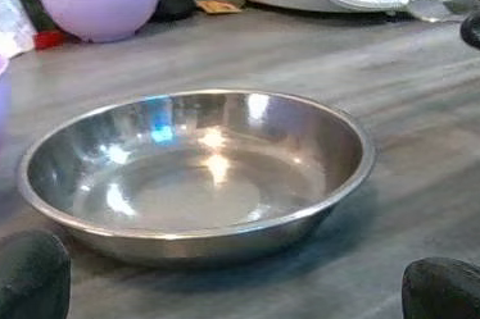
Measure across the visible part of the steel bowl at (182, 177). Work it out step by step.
Actual span ~ 14.8 cm
Edges: (18, 182), (370, 172)
Span in the image = sqrt((370 - 18)**2 + (182 - 172)**2) = 352 px
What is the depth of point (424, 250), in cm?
21.3
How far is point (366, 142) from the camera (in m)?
0.23
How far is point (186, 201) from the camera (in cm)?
25.6
